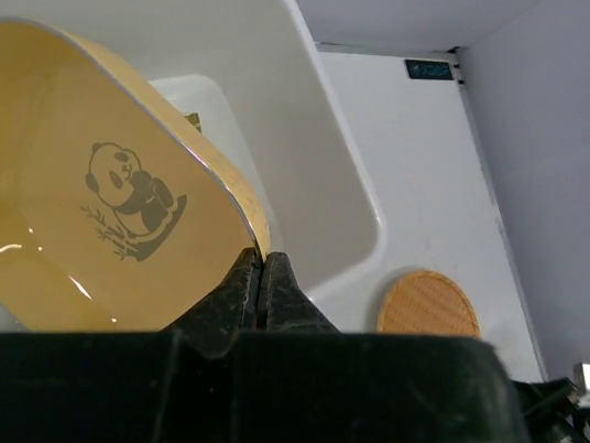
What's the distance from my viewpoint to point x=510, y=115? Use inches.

28.7in

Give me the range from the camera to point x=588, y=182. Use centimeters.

64.6cm

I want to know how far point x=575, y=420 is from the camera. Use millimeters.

512mm

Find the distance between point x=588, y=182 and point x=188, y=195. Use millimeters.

676mm

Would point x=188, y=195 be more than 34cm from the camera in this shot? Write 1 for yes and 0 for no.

0

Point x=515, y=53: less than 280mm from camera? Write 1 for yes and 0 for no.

0

